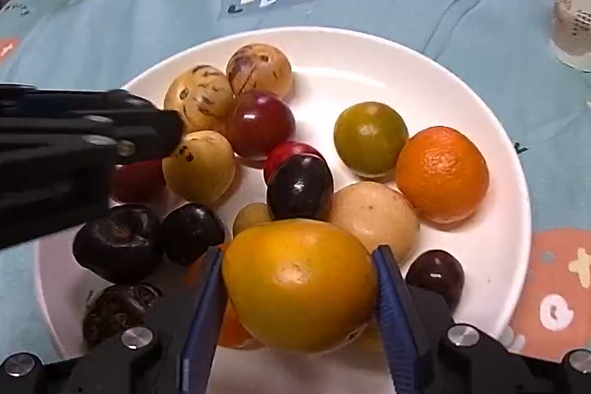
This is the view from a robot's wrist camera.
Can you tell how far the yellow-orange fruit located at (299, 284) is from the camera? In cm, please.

I'd say 9cm.

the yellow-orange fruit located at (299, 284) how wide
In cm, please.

roughly 4cm

